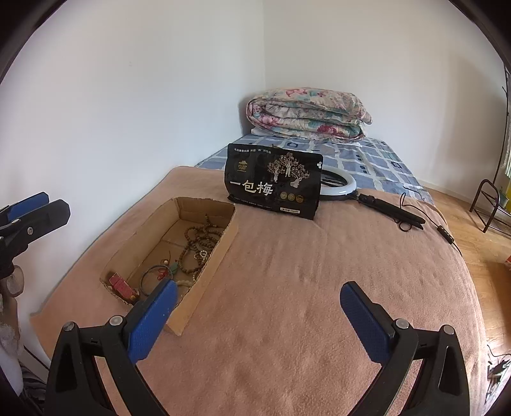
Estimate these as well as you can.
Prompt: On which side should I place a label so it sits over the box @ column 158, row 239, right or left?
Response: left

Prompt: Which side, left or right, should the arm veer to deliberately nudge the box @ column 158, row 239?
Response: left

